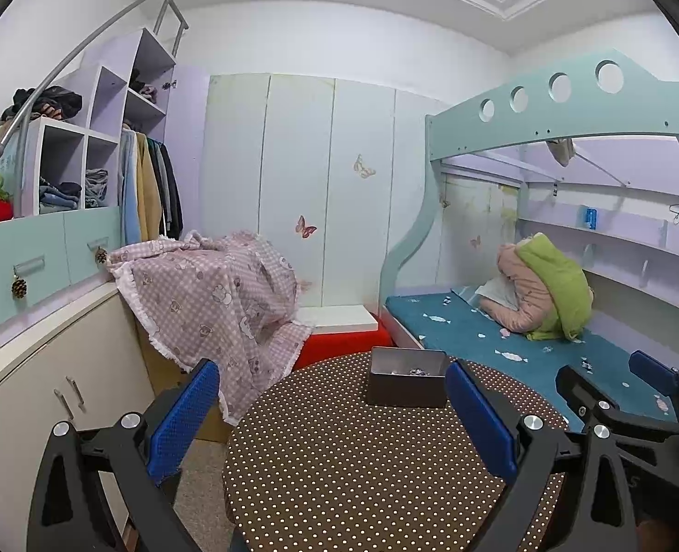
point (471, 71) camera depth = 1.58 meters
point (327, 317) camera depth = 1.62 meters
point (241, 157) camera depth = 1.48 meters
